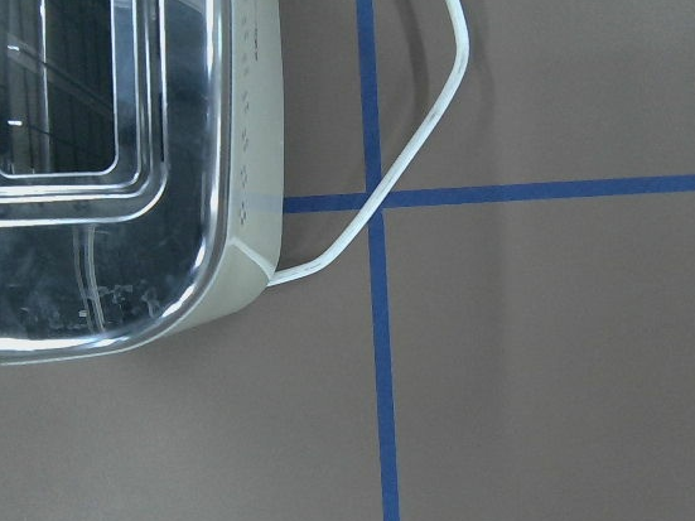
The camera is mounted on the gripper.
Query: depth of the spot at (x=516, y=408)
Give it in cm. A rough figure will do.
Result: 36cm
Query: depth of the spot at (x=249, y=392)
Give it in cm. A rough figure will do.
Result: 36cm
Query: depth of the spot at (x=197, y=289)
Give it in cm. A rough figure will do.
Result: 18cm
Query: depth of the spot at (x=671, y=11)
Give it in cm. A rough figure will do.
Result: 36cm
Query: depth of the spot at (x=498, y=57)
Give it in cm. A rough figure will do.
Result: 36cm
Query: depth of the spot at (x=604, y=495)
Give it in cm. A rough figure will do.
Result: 36cm
